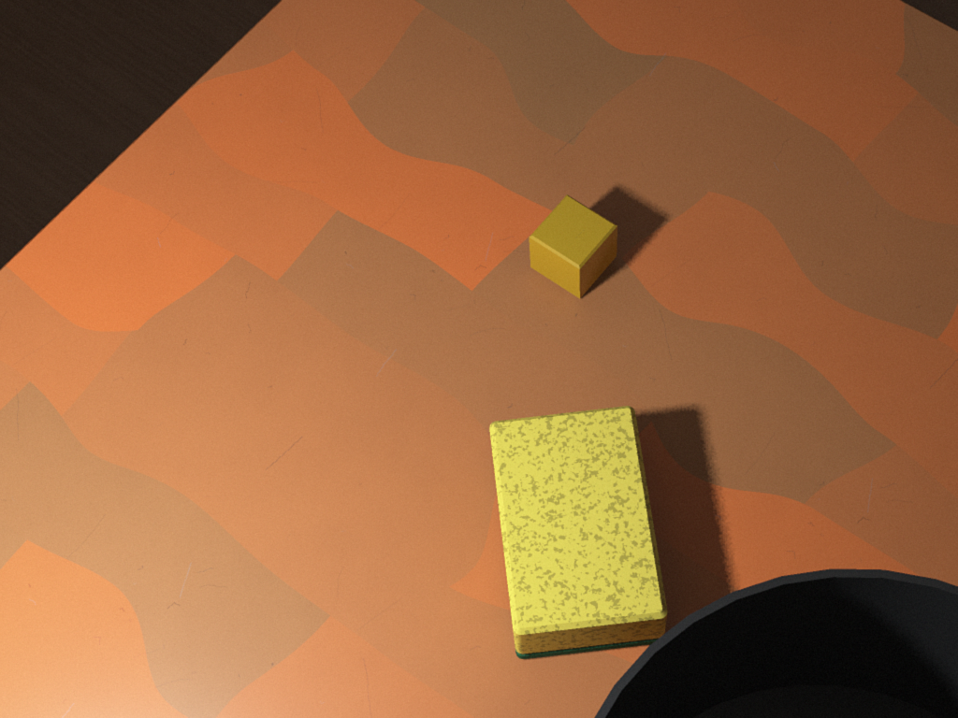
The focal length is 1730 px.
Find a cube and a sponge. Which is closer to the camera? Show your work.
Cube: pixel (573, 246), depth ≈ 75.3 cm
Sponge: pixel (577, 533), depth ≈ 68.5 cm
Depths: 68.5 < 75.3
Closer: sponge
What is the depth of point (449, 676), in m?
0.694
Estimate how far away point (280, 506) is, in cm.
73.3
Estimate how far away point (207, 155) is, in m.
0.820
